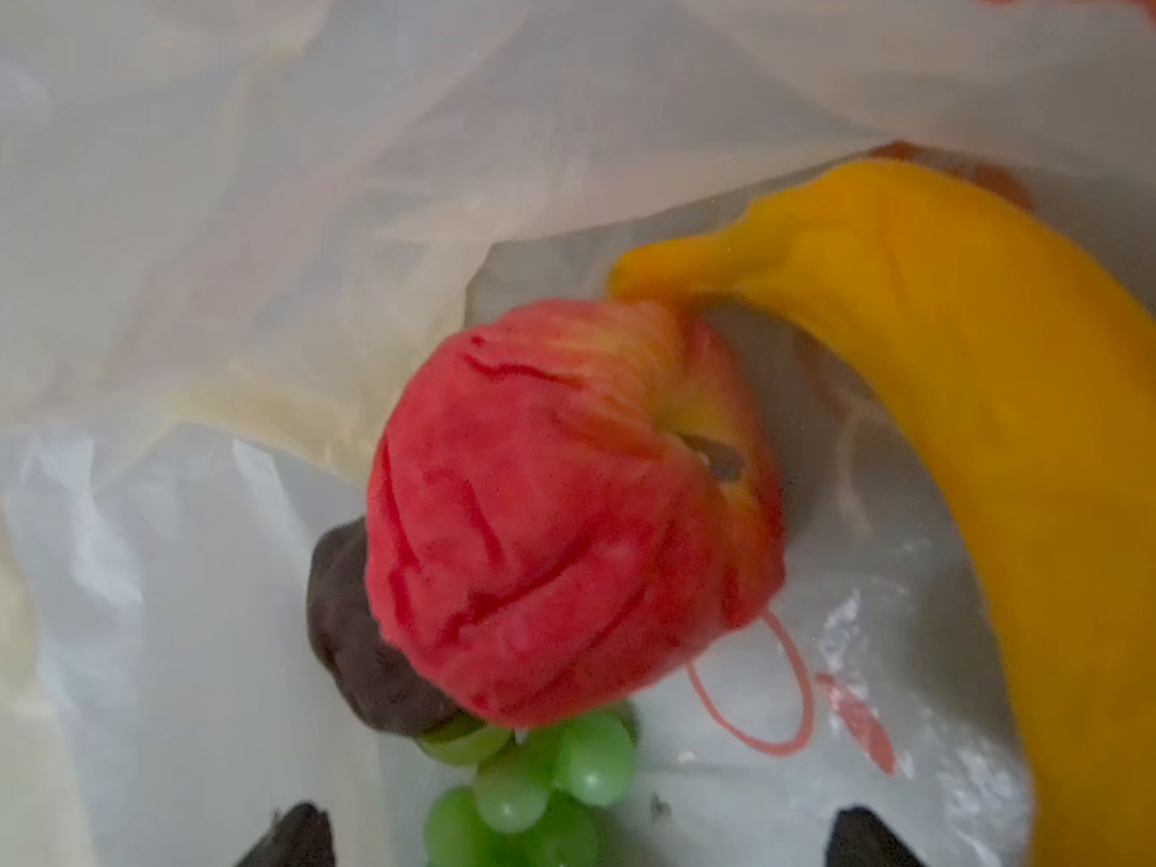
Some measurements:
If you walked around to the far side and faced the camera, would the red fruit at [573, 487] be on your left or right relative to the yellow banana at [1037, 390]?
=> right
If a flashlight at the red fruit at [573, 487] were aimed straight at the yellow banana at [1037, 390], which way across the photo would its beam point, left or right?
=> right
